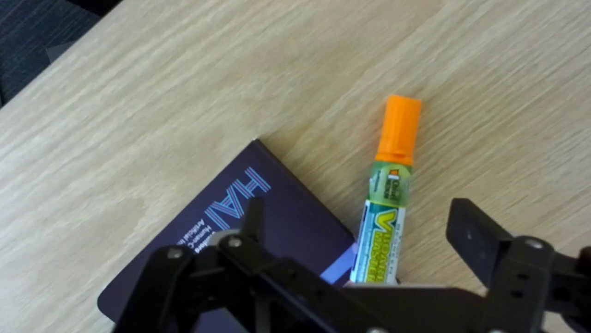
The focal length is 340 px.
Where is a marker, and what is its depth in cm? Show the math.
Position in the image: (384, 209)
Edge pixels: (369, 188), (408, 193)
Size in the image = √((408 − 369)² + (193 − 188)²) = 39 px
True size ≈ 1.9 cm
Depth = focal length × true size ÷ size in the image = 340 × 1.9 ÷ 39 = 16.6 cm
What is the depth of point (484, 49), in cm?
17.9
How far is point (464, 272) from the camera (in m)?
0.201
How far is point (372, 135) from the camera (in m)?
0.187
